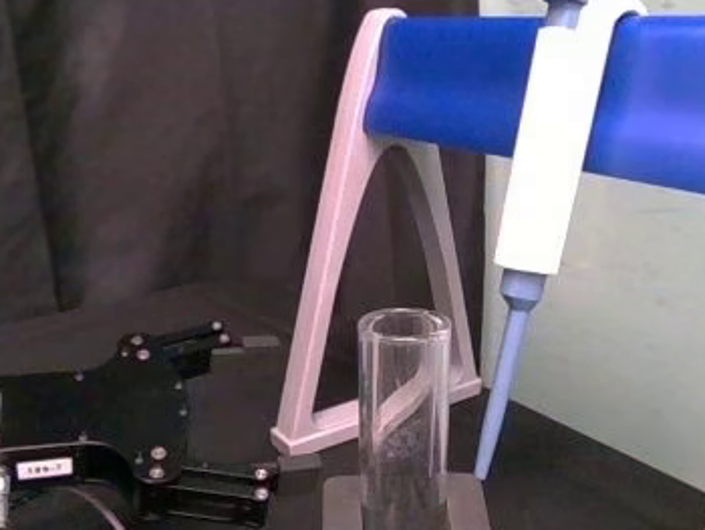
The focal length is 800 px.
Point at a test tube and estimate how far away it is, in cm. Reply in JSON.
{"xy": [389, 528], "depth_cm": 14.4}
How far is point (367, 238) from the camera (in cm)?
91.7
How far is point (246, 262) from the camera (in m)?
0.835
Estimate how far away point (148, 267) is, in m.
0.791
